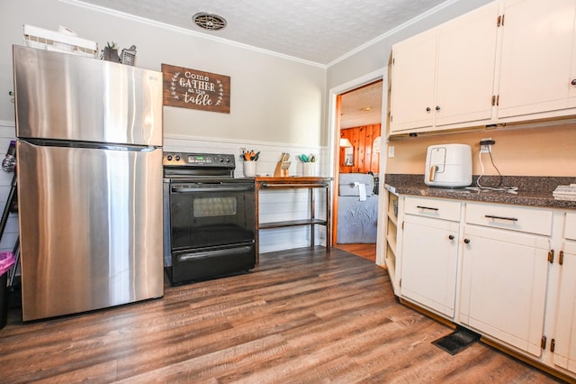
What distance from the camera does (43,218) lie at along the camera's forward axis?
175 centimetres

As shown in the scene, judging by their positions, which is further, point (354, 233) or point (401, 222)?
point (354, 233)

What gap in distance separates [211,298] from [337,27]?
2.75 m

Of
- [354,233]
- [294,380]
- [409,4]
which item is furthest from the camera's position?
[354,233]

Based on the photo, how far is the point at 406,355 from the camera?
1.53 metres

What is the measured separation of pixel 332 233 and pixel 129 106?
9.21ft

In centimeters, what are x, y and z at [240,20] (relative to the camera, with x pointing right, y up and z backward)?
(-45, 162, -266)

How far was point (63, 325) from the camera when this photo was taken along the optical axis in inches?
70.1

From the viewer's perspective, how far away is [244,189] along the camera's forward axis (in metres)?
2.63

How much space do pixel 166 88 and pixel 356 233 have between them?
2.93m

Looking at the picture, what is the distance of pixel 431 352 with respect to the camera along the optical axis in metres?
1.56

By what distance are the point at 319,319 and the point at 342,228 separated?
6.92 ft

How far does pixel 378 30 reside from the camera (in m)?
2.84

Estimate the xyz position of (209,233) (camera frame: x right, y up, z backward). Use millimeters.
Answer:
(-692, -360, -2475)

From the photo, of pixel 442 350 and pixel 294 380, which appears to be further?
pixel 442 350

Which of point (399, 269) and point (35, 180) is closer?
point (35, 180)

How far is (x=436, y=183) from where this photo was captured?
2.13m

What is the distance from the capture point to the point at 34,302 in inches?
69.7

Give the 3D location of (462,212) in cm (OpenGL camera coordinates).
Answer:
(104, -12, -168)

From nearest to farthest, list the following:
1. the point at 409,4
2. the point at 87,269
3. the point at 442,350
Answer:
the point at 442,350
the point at 87,269
the point at 409,4

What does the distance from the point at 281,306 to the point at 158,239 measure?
1035 millimetres

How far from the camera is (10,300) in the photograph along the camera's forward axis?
199cm

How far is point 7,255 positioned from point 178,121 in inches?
67.4
